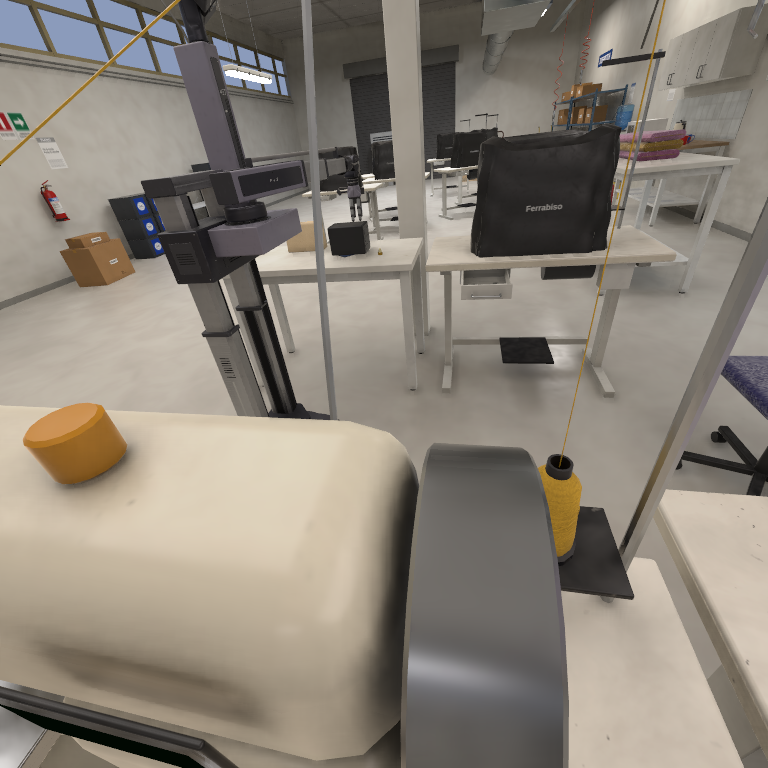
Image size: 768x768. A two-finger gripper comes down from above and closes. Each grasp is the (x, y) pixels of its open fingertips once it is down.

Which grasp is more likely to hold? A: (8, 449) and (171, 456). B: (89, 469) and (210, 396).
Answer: A

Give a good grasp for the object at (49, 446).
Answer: [[8, 497], [151, 416]]

